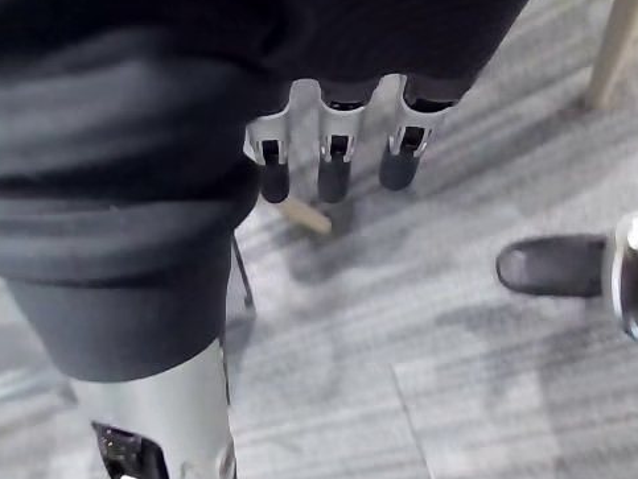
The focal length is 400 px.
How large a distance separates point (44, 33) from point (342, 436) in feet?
2.031

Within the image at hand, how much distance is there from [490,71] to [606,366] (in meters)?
0.393

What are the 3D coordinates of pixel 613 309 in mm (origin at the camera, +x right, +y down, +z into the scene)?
(195, 47, 282)

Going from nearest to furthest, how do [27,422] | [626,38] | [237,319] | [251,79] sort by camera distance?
[251,79] < [626,38] < [237,319] < [27,422]

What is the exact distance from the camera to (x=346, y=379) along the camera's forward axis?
1.903 ft

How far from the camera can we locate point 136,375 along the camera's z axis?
5.9cm

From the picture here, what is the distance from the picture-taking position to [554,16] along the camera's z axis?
21.84 inches

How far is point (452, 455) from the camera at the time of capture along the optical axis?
1.709 feet

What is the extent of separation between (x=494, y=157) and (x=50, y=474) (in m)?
1.060

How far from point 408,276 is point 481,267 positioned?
0.300ft

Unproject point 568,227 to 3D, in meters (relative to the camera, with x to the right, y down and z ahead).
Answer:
(0.299, -0.013, 0.517)

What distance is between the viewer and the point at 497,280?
534 millimetres

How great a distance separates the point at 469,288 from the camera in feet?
1.782

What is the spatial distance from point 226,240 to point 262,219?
2.014 ft

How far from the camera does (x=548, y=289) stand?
501 millimetres

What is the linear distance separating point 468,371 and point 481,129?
31.9 cm

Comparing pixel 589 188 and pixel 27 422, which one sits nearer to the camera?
pixel 589 188

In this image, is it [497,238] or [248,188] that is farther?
[497,238]

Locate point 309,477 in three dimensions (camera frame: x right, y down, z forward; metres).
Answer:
(-0.014, 0.361, 0.579)

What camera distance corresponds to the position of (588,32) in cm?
53.9

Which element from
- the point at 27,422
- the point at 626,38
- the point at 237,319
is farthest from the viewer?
the point at 27,422

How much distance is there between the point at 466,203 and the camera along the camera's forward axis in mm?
559

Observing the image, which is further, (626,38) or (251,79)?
(626,38)
